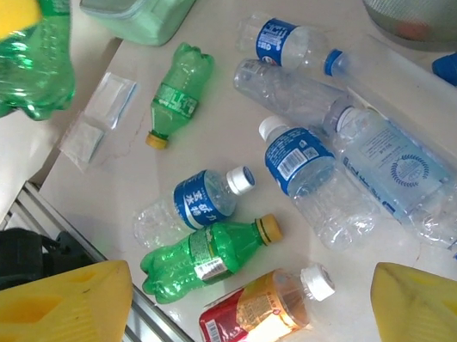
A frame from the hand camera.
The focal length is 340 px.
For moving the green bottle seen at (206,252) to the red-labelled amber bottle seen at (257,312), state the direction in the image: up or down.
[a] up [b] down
[b] down
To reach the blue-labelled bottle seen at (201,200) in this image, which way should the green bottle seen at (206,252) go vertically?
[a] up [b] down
[a] up
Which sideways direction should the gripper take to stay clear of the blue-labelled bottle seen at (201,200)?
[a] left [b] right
[b] right
